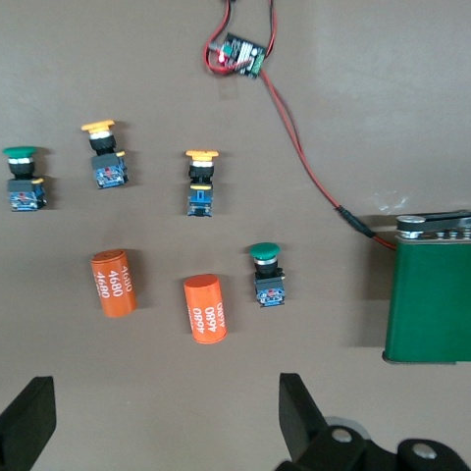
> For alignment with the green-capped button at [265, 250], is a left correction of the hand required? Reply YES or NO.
NO
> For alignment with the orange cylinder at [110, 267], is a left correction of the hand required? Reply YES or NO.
YES
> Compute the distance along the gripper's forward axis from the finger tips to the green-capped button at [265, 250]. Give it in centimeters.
Roughly 31.4 cm
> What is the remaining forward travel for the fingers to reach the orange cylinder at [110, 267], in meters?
Roughly 0.312 m
